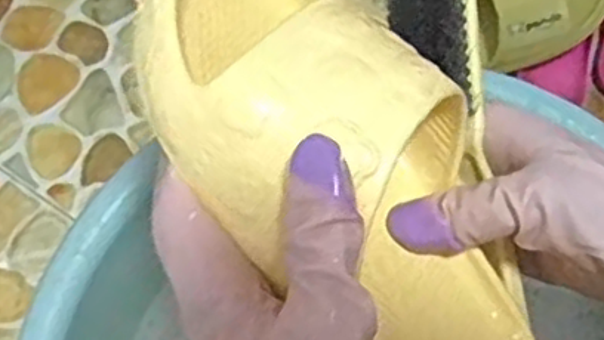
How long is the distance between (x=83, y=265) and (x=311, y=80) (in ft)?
0.873

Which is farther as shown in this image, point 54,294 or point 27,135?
point 27,135

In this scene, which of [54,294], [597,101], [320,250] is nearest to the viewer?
[320,250]

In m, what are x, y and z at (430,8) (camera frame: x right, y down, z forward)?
(0.057, -0.072, 0.383)

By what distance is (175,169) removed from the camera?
32.2 cm

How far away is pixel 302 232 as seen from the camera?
0.288m

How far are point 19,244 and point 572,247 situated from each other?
65.4cm

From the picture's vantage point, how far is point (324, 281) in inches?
11.15

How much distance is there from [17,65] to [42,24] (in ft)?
0.176

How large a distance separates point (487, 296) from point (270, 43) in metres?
0.146

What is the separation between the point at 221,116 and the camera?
0.311 m

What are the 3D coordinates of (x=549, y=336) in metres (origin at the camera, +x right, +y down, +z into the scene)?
(0.175, 0.117, 0.598)

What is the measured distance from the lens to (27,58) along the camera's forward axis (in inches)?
36.85

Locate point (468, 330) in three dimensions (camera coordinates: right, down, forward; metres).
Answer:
(0.071, 0.068, 0.361)

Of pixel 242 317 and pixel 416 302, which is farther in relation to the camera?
pixel 416 302

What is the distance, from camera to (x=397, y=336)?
0.339m

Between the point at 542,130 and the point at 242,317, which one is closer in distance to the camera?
the point at 242,317

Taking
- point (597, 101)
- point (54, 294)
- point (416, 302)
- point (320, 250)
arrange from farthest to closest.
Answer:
point (597, 101) > point (54, 294) > point (416, 302) > point (320, 250)

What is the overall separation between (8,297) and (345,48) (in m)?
0.627

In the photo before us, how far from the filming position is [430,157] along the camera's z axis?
37.0 cm

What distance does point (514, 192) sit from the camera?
0.340 metres

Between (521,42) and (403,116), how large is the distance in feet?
1.822

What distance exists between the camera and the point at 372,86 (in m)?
0.315
